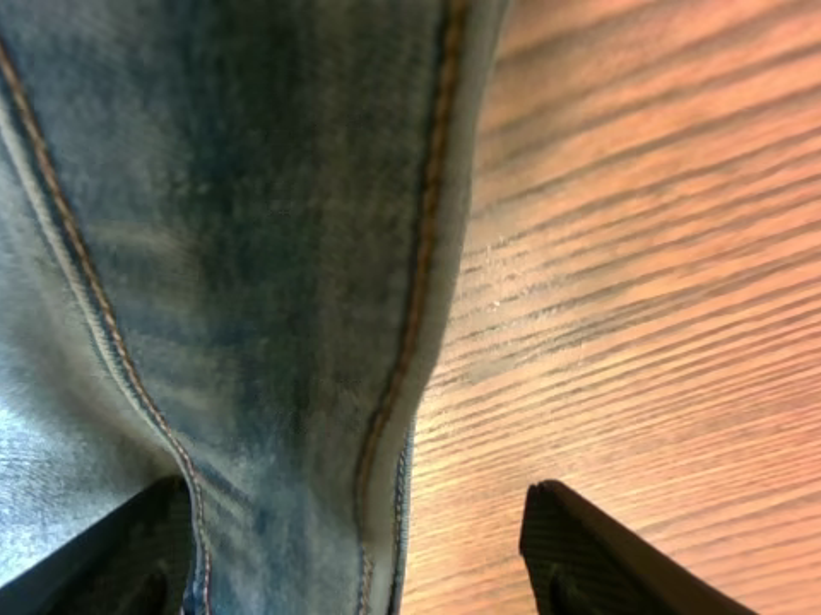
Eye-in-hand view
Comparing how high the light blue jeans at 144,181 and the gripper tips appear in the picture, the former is higher.
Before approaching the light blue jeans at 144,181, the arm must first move 0.042 m to the left and 0.048 m up.
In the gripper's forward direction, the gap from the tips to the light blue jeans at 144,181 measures 0.038 m.
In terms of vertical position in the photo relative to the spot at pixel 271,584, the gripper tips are further up.
